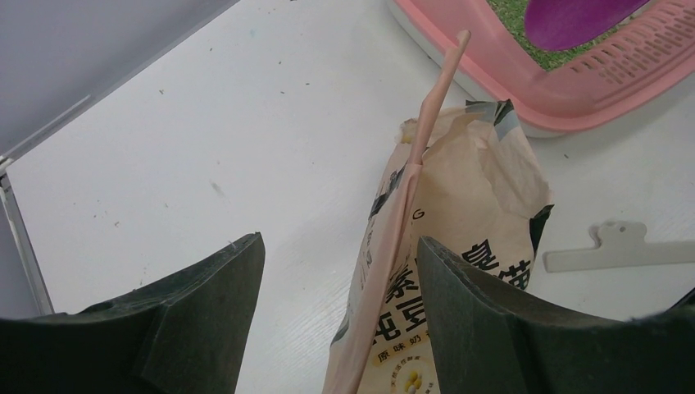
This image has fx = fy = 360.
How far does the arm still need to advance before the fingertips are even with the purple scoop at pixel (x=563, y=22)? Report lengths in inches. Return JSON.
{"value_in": 6}
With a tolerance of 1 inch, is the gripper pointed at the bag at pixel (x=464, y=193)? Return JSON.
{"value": false}
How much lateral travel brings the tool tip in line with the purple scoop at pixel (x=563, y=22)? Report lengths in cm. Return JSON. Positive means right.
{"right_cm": 14}
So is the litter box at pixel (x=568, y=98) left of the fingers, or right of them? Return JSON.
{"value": "right"}
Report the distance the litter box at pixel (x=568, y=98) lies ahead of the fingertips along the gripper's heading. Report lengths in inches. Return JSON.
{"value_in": 8}
